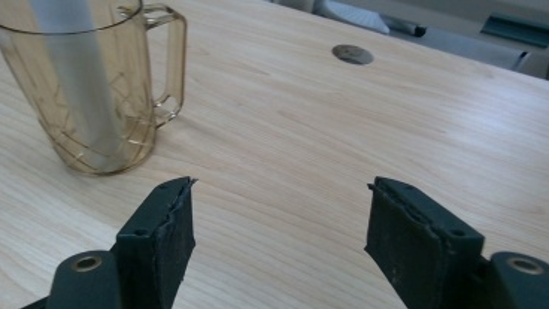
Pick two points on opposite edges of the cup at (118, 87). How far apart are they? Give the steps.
Real size ≈ 10.5 cm
Endpoints: (20, 87), (184, 87)
Apparent size = 184 - 20 = 164 px
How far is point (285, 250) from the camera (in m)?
0.196
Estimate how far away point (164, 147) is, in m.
0.247
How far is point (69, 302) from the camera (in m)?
0.055
